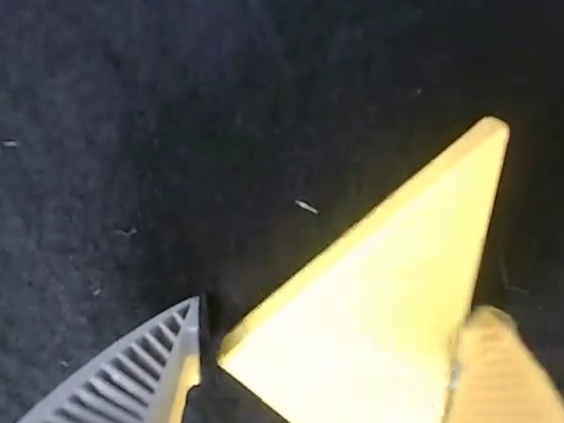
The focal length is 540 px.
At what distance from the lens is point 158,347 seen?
0.327ft

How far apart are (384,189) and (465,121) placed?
18 millimetres

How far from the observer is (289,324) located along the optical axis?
10.7 centimetres

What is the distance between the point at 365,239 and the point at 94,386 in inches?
2.18

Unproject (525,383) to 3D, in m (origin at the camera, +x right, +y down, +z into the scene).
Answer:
(0.043, 0.030, 0.099)

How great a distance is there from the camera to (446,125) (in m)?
0.100

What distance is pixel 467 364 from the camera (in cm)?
10.3

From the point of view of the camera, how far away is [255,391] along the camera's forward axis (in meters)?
0.112

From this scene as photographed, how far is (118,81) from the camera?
0.091 metres

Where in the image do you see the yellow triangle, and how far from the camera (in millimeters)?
(398, 251), 102 millimeters

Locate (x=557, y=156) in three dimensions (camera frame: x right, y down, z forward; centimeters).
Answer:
(5.0, -1.0, 10.5)

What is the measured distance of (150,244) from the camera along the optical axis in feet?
0.339

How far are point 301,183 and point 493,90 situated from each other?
0.036m

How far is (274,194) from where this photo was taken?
10.2cm

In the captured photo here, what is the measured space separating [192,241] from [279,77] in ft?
0.114
